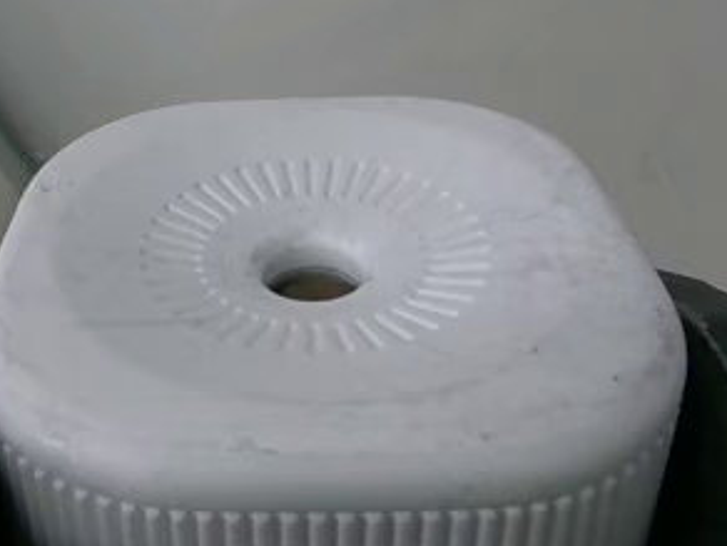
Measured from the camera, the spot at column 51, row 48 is 8.9 in away.
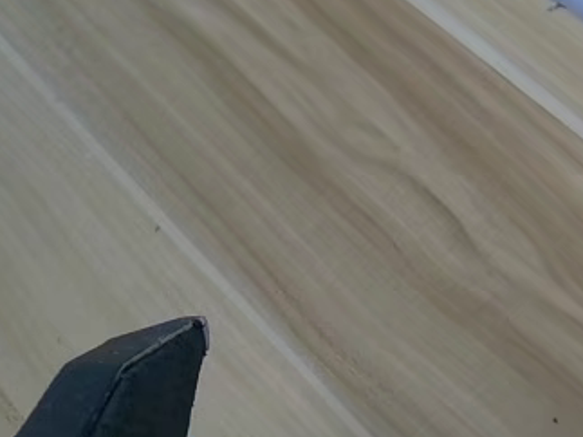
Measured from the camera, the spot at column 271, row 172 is 9.1 in away.
